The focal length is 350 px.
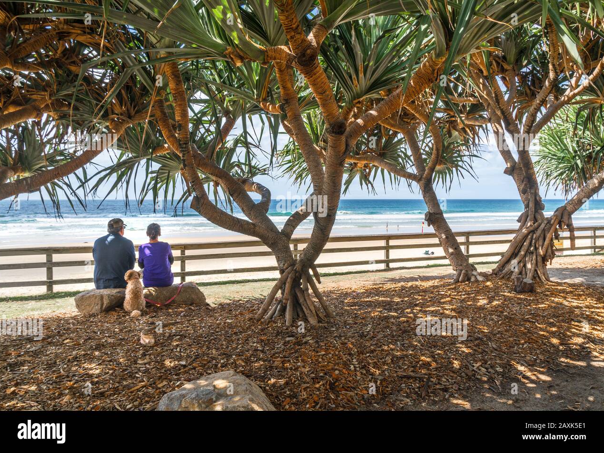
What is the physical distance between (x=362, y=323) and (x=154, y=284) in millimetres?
2582

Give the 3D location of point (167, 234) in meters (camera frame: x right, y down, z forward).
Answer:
(-8.90, 0.55, 23.23)

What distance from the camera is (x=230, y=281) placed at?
23.8 ft

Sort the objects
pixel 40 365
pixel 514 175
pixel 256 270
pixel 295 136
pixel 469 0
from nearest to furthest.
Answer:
pixel 469 0, pixel 40 365, pixel 295 136, pixel 514 175, pixel 256 270

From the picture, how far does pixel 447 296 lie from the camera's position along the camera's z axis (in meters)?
4.19

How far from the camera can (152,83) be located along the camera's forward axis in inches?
94.9

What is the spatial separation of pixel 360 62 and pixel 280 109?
82 centimetres

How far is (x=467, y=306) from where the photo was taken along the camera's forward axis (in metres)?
3.75

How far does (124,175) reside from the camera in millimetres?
3419

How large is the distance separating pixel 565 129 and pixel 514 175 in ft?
8.20

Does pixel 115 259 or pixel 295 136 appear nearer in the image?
pixel 295 136

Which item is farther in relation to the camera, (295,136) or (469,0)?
(295,136)

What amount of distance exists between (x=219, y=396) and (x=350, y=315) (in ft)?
6.41

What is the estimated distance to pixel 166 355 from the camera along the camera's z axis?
8.26 ft

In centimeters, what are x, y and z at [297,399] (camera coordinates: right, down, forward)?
(-3, 102, 207)

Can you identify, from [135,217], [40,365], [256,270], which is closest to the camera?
[40,365]

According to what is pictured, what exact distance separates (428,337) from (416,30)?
7.53 feet

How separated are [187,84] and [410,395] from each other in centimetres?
306

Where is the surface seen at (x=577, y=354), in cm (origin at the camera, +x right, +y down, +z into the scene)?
(221, 102, 282)

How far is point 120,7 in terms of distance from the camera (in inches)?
93.3

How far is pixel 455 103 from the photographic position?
5.02 m

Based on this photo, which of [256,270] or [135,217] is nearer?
[256,270]

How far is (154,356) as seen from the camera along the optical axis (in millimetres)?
2507
